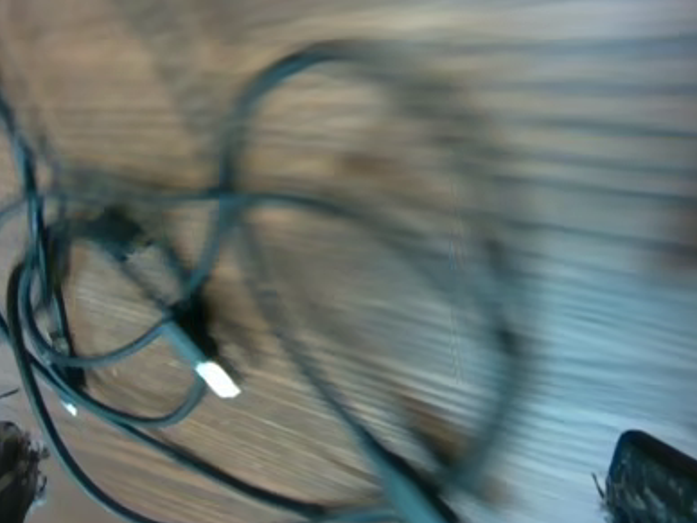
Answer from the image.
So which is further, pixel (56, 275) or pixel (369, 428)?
pixel (56, 275)
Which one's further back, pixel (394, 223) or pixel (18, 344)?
pixel (18, 344)
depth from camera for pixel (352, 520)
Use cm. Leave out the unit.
21.0
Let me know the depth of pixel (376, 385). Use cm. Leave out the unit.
17.1
